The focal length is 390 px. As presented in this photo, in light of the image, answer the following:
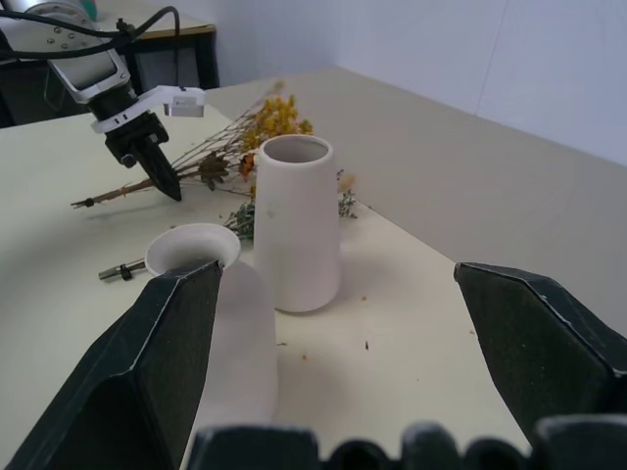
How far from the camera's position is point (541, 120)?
2.057ft

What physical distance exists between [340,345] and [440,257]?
16.1cm

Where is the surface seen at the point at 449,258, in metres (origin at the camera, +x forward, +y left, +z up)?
(0.407, -0.146, -0.026)

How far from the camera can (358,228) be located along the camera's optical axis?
17.54 inches

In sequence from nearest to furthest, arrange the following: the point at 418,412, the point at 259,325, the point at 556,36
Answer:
the point at 259,325, the point at 418,412, the point at 556,36

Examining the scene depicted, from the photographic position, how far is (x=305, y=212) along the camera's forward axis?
286 mm

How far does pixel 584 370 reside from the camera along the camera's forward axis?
0.06 metres

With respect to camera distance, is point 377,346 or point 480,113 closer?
point 377,346

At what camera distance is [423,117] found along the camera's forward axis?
2.433ft

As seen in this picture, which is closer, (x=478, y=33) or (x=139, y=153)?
(x=139, y=153)

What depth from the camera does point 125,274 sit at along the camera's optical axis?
363 millimetres

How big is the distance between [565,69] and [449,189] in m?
0.28

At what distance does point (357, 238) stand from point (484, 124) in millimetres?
452

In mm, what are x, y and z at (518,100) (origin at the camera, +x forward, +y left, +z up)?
(644, -350, 224)

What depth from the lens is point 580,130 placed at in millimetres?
587

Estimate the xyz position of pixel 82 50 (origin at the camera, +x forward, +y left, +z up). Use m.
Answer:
(0.333, 0.199, 0.160)

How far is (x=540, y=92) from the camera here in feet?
2.01

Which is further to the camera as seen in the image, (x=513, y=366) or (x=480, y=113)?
(x=480, y=113)

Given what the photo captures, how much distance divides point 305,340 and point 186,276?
0.25 meters

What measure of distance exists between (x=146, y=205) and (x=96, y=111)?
0.12m

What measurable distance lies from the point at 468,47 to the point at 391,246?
0.47 m

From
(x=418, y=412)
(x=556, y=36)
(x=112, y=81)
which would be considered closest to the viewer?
(x=418, y=412)

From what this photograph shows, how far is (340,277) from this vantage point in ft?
1.14
